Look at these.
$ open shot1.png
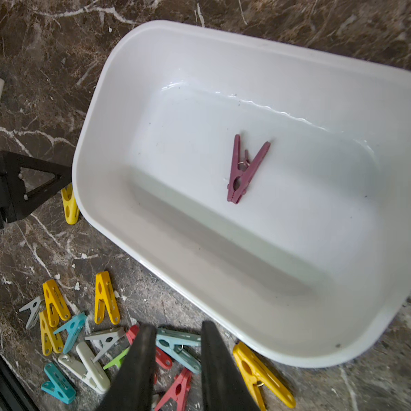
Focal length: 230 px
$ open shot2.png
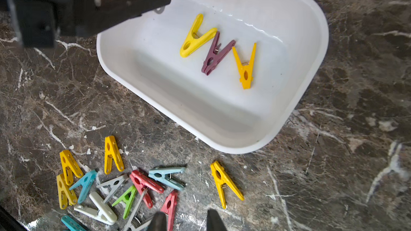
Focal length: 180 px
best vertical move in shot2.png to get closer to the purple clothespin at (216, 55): up
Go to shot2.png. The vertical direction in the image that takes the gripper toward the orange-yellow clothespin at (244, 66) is up.
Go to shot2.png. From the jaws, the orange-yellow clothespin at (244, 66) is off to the right as seen in the photo.
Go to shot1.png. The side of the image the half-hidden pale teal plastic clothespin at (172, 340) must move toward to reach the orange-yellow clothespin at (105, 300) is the left.
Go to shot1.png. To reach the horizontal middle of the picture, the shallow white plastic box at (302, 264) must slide left.
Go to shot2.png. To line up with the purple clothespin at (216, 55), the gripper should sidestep right.
